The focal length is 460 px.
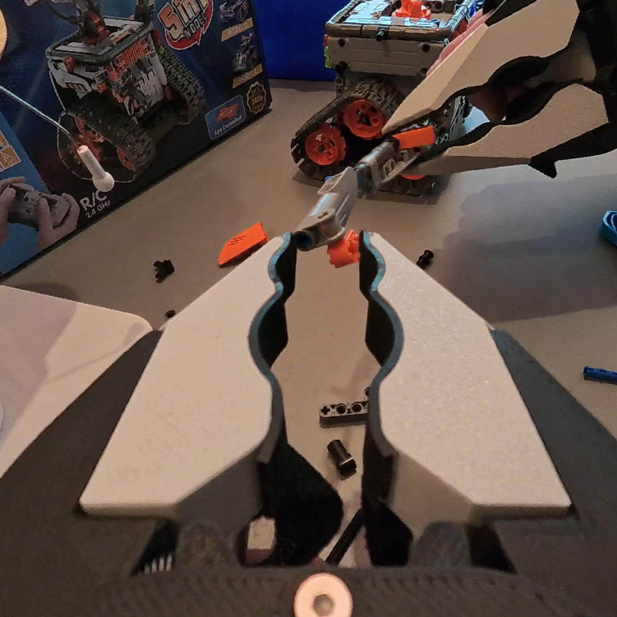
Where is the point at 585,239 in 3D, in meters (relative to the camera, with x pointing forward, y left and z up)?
(0.314, -0.196, 0.051)

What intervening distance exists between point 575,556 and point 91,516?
0.063 m

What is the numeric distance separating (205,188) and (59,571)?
0.380 metres

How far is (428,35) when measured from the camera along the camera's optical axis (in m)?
0.306

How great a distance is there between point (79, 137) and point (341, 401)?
0.280m

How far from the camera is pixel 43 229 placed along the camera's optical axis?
353 millimetres

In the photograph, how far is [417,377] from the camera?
3.26 inches

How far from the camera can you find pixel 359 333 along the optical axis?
10.98 inches

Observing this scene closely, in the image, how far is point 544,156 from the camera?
218 mm

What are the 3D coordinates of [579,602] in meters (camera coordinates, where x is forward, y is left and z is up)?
(0.054, -0.031, -0.033)

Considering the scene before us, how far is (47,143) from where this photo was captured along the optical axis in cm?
33.1

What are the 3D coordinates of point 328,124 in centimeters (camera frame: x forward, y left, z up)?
(37.6, -1.7, 15.7)

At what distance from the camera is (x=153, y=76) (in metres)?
0.375

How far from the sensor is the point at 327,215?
134mm

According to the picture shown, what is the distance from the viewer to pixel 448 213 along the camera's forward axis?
34.9 cm
